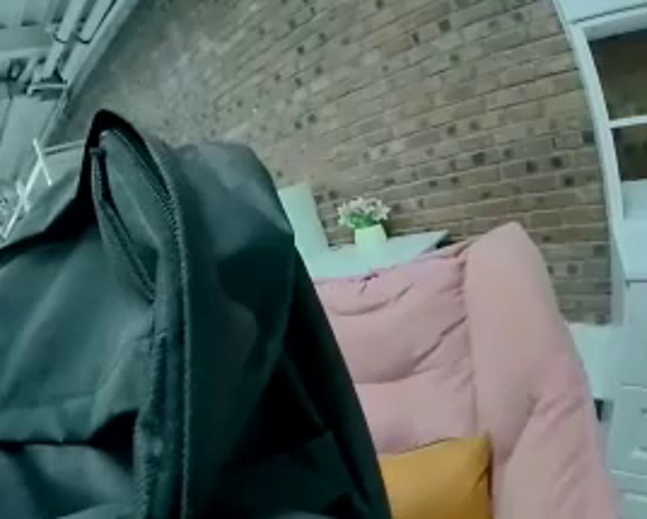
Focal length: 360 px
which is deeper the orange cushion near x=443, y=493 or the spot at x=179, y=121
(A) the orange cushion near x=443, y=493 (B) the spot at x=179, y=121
B
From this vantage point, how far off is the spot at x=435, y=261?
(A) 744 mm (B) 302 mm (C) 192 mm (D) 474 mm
A
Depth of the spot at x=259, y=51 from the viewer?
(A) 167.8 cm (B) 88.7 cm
A
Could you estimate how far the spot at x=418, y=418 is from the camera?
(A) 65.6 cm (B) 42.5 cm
A
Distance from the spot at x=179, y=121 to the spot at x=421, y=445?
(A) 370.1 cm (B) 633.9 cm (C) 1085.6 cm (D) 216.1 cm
D
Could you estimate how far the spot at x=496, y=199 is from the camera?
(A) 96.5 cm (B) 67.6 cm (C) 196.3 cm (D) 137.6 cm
D
